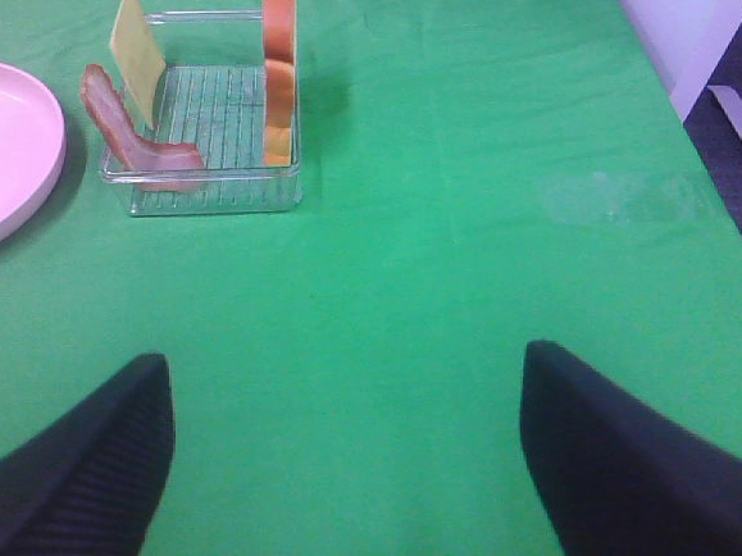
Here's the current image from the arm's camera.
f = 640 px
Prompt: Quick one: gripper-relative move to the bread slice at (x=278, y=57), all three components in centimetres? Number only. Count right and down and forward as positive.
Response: [-3, -3, 32]

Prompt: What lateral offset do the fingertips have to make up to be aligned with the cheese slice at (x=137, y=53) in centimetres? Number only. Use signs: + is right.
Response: -15

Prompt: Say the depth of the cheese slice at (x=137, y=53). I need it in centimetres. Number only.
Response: 51

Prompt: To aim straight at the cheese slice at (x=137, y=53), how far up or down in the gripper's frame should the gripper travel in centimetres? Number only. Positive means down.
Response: -2

